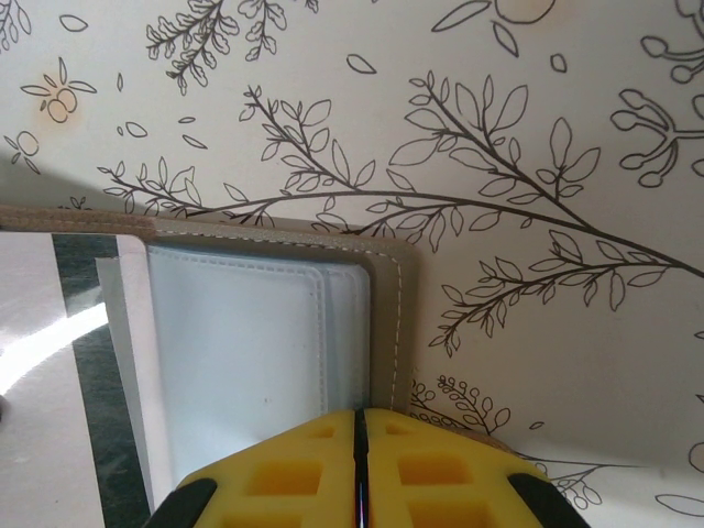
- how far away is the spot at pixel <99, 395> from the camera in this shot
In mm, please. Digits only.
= 103
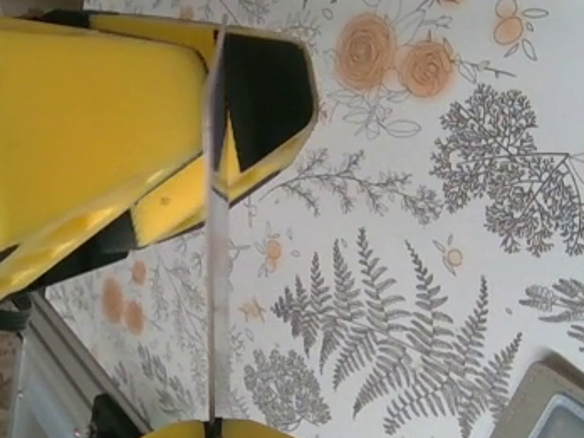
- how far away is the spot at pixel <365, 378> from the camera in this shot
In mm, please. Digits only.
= 356
